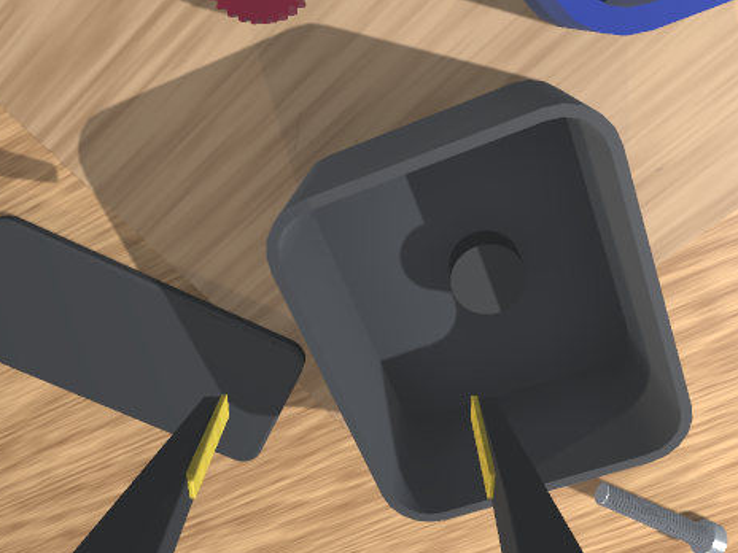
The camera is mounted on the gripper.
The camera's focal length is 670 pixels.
The estimated distance from the bin at (431,353) to the bolt at (665,520) is 149 millimetres.
Between the cap at (487,272) and the bolt at (665,520), the one closer to the camera is the cap.
The distance from the camera to the phone at (123,336) comes out to 314 millimetres.
The 3D distance between the cap at (487,272) and point (671,423) comes to 91 millimetres.
